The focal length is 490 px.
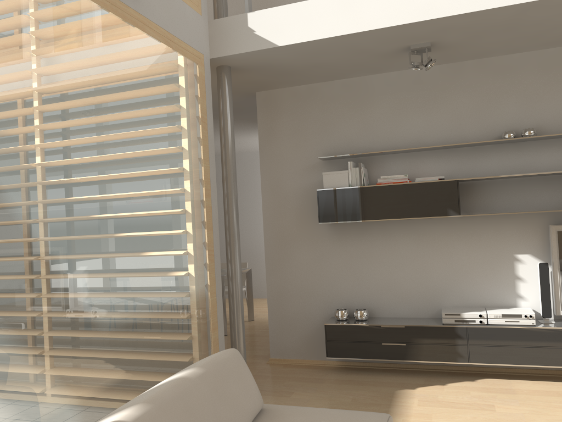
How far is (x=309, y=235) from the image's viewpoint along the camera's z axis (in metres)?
4.70

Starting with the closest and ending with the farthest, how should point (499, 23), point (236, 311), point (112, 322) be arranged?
1. point (112, 322)
2. point (499, 23)
3. point (236, 311)

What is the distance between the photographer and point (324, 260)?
466 cm

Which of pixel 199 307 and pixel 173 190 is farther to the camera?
pixel 199 307

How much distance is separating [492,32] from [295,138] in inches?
76.0

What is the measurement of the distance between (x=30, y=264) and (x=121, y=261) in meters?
0.61

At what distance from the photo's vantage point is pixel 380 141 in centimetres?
449

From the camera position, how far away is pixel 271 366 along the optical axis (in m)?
4.69

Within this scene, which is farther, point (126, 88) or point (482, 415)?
point (482, 415)

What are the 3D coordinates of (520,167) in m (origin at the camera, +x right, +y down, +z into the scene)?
(2.02, -0.36, 4.11)

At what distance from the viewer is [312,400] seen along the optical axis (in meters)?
3.76

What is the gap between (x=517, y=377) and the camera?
4.01m

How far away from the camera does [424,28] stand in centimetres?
346

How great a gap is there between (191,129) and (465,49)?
230 cm

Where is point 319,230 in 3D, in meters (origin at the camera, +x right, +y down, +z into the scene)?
(0.37, 0.19, 4.67)

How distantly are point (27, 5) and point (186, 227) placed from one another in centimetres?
164

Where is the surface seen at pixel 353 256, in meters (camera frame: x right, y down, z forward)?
(0.68, 0.43, 4.57)

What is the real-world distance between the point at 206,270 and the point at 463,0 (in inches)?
101

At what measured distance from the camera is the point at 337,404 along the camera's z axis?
3.65 m

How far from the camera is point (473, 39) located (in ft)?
12.2

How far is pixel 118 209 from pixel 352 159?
251 cm

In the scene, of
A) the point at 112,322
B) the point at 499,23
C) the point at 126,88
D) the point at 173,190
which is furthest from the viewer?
the point at 499,23

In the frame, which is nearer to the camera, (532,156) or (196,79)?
(196,79)
